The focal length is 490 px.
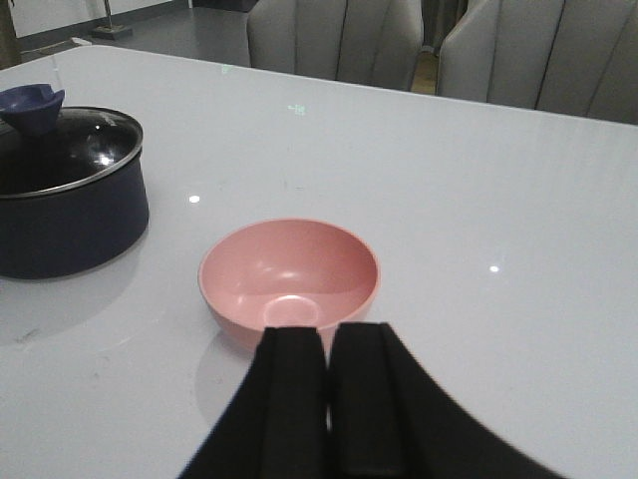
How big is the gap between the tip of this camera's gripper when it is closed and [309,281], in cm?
29.9

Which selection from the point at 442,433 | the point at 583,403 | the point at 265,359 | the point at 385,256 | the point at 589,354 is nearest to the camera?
the point at 442,433

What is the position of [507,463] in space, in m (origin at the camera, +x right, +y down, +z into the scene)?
(0.026, 0.032, 0.067)

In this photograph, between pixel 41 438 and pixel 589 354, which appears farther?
pixel 589 354

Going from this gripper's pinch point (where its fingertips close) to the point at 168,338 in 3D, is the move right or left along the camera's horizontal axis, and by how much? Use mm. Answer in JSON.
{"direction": "left", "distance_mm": 118}

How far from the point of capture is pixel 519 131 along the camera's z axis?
0.734 metres

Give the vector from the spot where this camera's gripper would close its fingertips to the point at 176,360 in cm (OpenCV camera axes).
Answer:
(-10.6, 6.7, 25.0)

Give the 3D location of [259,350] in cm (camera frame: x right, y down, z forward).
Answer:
(-1.2, 2.5, 10.1)

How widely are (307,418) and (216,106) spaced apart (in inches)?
30.20

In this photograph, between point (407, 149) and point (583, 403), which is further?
point (407, 149)

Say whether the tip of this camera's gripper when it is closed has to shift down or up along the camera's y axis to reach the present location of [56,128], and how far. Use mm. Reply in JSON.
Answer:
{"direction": "up", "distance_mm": 123}

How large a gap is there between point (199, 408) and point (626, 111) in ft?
3.518

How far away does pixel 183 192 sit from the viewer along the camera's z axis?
1.862ft

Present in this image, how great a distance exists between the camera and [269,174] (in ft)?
1.999

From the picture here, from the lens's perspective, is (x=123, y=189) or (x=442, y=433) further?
(x=123, y=189)

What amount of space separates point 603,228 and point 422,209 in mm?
189

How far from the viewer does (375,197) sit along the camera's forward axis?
0.568 metres

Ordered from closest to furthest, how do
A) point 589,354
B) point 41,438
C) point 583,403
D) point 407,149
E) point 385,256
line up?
point 41,438 → point 583,403 → point 589,354 → point 385,256 → point 407,149

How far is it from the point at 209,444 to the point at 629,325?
0.434 m

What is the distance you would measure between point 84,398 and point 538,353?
13.12 inches

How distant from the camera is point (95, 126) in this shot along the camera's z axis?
47.7cm

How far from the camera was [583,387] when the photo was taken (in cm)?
35.5

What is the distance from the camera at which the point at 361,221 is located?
52.6cm

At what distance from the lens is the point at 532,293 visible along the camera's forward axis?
1.435 ft

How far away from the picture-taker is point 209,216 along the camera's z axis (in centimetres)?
52.7

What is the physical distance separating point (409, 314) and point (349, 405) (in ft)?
1.116

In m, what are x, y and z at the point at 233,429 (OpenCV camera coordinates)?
(-0.013, 0.032, 0.077)
